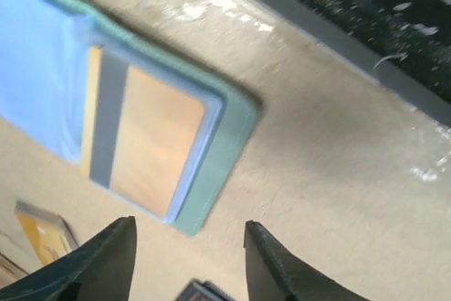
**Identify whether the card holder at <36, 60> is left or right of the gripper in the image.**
Looks like left.

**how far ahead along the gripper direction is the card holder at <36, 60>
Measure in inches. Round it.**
About 3 inches along the axis.

